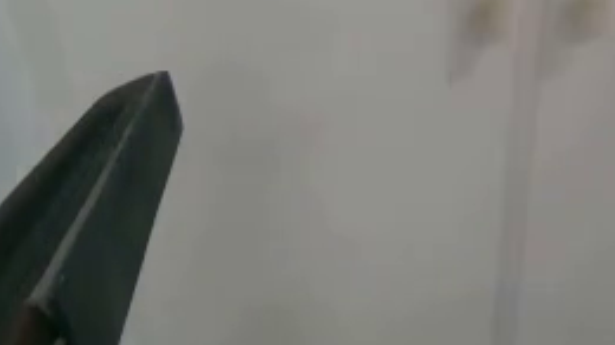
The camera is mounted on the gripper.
The point at column 294, row 17 or the point at column 285, row 268, which one's closer?
=> point at column 294, row 17
The point at column 185, row 265 from the point at column 507, row 93, distance? Use centimetres. A rough figure will do.
=> 34
Please tell me the depth of the point at column 486, row 140 as seen from the camera. Use centimetres. A rough figure will do.
=> 68
The point at column 214, row 29 vs the point at column 559, row 289: is the first one nearer the camera?
=> Yes.
